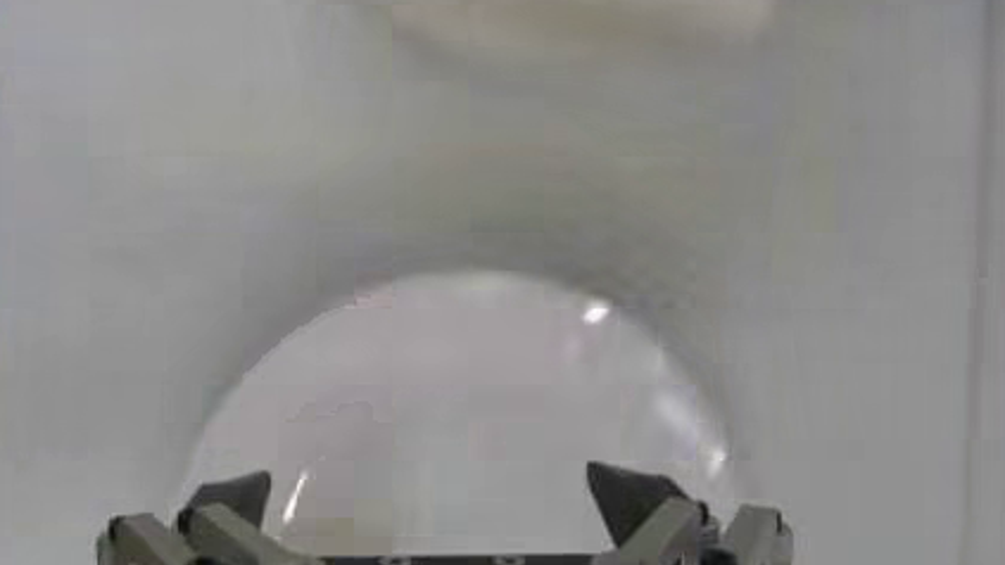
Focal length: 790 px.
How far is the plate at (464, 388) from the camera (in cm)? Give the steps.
True size ~ 26.6 cm
Edges: (214, 416), (708, 410)
Apparent size = sqrt((708 - 214)**2 + (416 - 410)**2) = 494 px
Depth = focal length * true size / apparent size = 790 * 26.6 / 494 = 42.5 cm
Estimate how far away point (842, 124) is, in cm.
47.6
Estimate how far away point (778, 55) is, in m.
0.469
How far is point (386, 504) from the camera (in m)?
0.410
